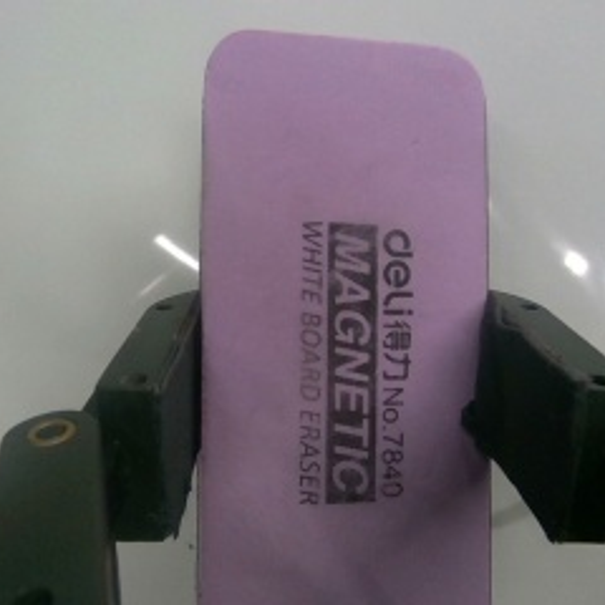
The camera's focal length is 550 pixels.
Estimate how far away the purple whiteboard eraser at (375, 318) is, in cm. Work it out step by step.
Actual size: about 4.6 cm
Edge pixels: (205, 318), (480, 318)
Apparent size = 480 - 205 = 275 px
Depth = focal length * actual size / apparent size = 550 * 4.6 / 275 = 9.2 cm
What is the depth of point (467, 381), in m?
0.092
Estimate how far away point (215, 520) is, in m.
0.086
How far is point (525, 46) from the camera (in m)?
0.207
